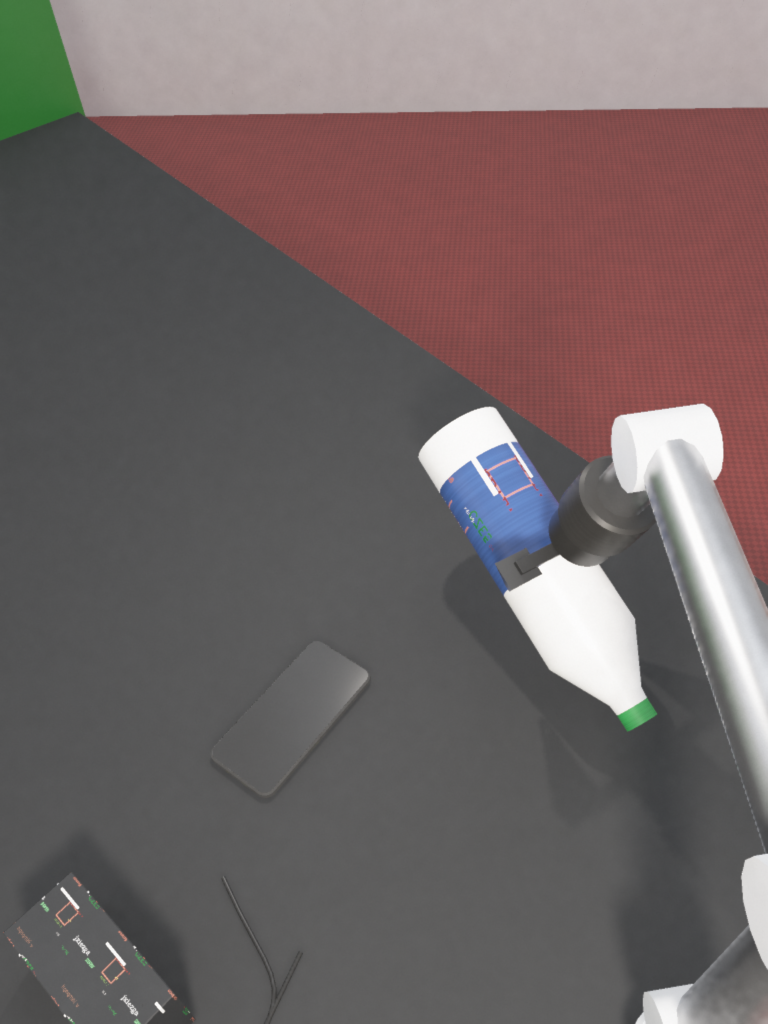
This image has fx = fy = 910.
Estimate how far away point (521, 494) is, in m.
0.814
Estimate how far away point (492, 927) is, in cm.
72.7
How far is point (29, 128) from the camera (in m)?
1.761
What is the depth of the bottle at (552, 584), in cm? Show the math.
Real span ≈ 31.2 cm
Edges: (447, 425), (643, 722)
Span in the image = √((643 - 447)² + (722 - 425)²) = 356 px
Distance from the camera = focal length · real span / span in the image = 910 · 31.2 / 356 = 79.8 cm
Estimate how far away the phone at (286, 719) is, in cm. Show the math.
Real span ≈ 15.5 cm
Edges: (236, 778), (342, 655)
Span in the image = √((342 - 236)² + (778 - 655)²) = 162 px
Distance from the camera = focal length · real span / span in the image = 910 · 15.5 / 162 = 87.1 cm
